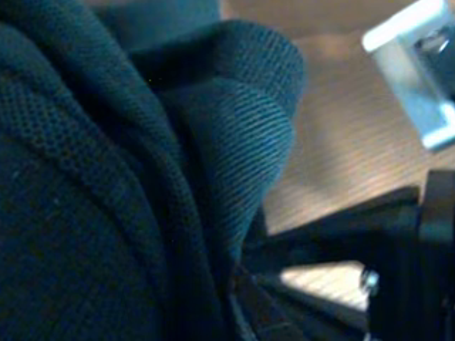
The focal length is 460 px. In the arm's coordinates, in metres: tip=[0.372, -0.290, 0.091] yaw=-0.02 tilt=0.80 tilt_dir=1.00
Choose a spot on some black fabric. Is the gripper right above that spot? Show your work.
Black fabric: pixel (0, 152)
Going straight down, the gripper lands at: (47, 252)
Gap right in the picture ≈ -0.032 m
Gap up in the picture ≈ 0.028 m
Picture right, in the arm's axes = (cos(yaw), sin(yaw)) = (cos(-0.02), sin(-0.02)) = (1.000, -0.020)
Picture up, in the arm's axes = (-sin(yaw), cos(yaw)) = (0.020, 1.000)
Move = gap right × picture right + gap up × picture up = -0.032 × (1.000, -0.020) + 0.028 × (0.020, 1.000) = (-0.031, 0.029) m
Target = tip + move = (0.372, -0.290) + (-0.031, 0.029) = (0.341, -0.261) m
Length of the move = √((-0.031)² + 0.029²) = 0.042 m
Lined up (within 0.02 m)? 0.042 ≥ 0.02, so no
